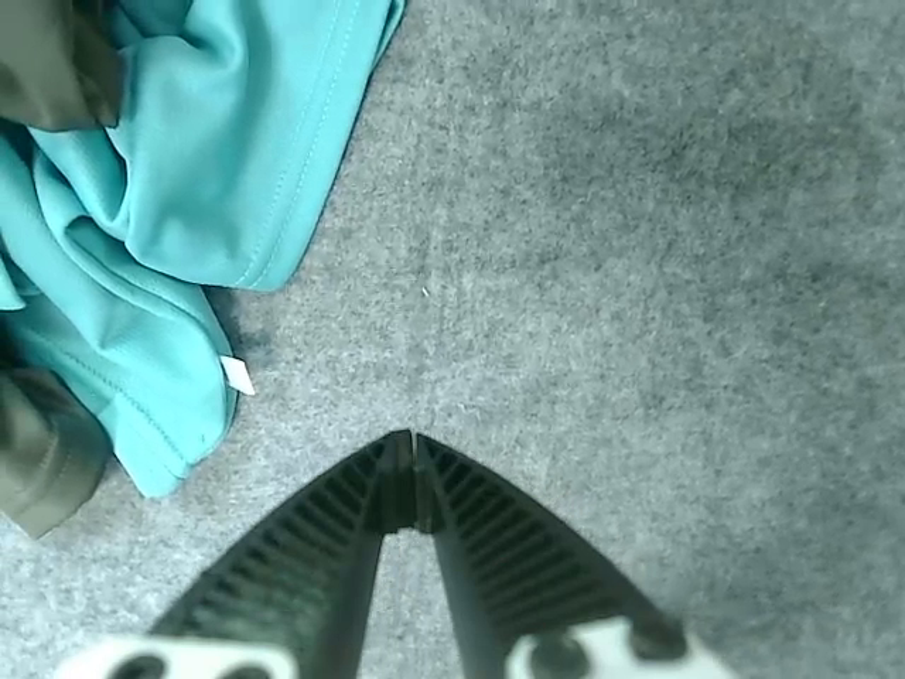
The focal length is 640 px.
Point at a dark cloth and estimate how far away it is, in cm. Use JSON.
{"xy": [43, 453], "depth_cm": 21.3}
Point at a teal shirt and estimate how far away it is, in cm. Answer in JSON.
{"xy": [214, 157], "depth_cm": 19.6}
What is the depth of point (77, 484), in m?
0.225
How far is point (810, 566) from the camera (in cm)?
24.0
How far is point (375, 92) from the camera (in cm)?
20.9
